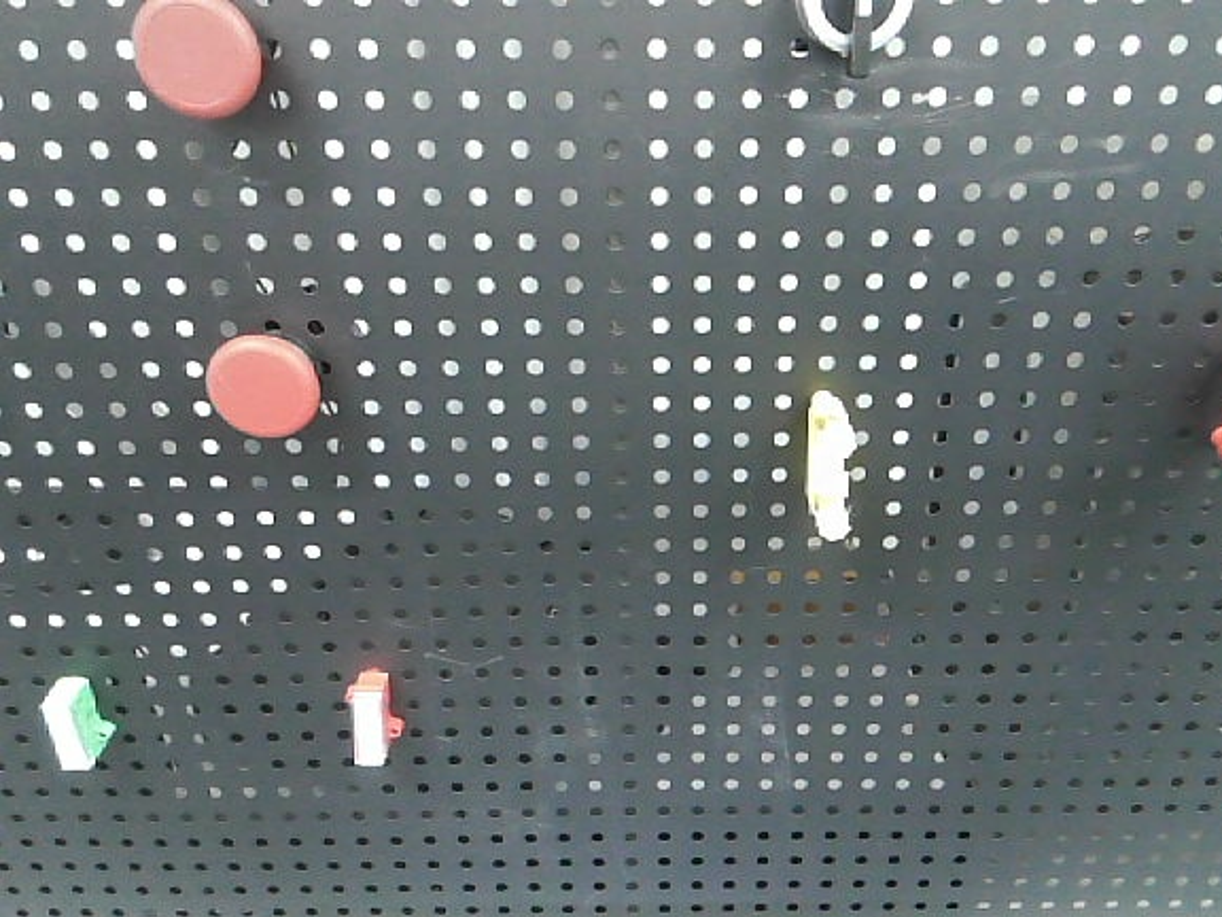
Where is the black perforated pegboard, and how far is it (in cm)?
(484, 485), 41.6 cm
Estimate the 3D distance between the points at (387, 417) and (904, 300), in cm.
20.1
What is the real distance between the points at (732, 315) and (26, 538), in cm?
29.8
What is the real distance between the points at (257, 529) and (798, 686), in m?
0.24
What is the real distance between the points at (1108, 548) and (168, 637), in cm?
40.1
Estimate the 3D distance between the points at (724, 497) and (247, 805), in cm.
27.2
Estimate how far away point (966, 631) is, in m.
0.45
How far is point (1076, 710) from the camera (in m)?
0.47
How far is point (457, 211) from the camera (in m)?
0.37
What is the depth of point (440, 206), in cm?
36.9
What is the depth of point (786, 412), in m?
0.41
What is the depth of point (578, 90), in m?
0.35
